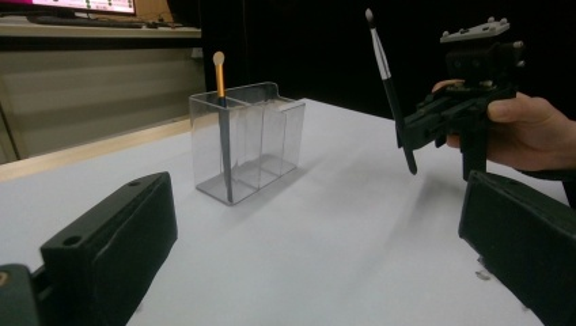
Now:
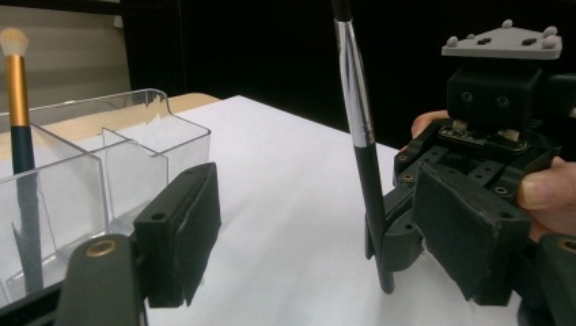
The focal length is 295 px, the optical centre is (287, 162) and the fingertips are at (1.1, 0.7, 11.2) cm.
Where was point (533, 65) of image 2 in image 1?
[492, 40]
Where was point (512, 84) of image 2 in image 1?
[478, 52]
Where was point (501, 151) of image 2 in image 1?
[479, 92]
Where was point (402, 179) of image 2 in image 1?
[417, 112]
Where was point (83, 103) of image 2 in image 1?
[239, 89]
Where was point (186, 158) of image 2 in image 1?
[293, 117]
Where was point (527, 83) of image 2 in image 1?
[486, 50]
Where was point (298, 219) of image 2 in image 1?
[357, 166]
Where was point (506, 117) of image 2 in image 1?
[480, 72]
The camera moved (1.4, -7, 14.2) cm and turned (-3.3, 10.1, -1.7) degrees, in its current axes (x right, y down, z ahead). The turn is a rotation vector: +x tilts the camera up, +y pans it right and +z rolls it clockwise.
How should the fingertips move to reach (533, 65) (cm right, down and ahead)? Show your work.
In image 1: (492, 40)
Lens distortion: small
Corrected for the turn = (492, 40) rotated by (3.3, -10.1, 1.7) degrees = (430, 38)
Parallax in x = 430 - 533 = -103 px
Pixels from centre = 430 - 287 = 143 px
Depth = (focal length * move right - pixels from centre * move ahead) / parallax = (295 * 1.4 - 143 * 14.2) / (-103) = (413 - 2030.6) / (-103) = -1617.6 / (-103) = 15.7 cm
Right of the camera ≈ 13.3 cm
Down from the camera ≈ -5.2 cm
Offset = (right, down, depth) - fingertips = (13.3, -5.2, 15.7) - (1.1, 0.7, 11.2) = (12.2, -5.9, 4.5) cm
Would closing now pinch that exact spot? no
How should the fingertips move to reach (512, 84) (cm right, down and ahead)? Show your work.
In image 1: (478, 52)
Lens distortion: small
Corrected for the turn = (478, 52) rotated by (3.3, -10.1, 1.7) degrees = (417, 48)
Parallax in x = 417 - 512 = -95 px
Pixels from centre = 417 - 287 = 130 px
Depth = (focal length * move right - pixels from centre * move ahead) / parallax = (295 * 1.4 - 130 * 14.2) / (-95) = (413 - 1846) / (-95) = -1433 / (-95) = 15.1 cm
Right of the camera ≈ 11.7 cm
Down from the camera ≈ -4.0 cm
Offset = (right, down, depth) - fingertips = (11.7, -4.0, 15.1) - (1.1, 0.7, 11.2) = (10.6, -4.7, 3.9) cm
Would closing now pinch that exact spot? no
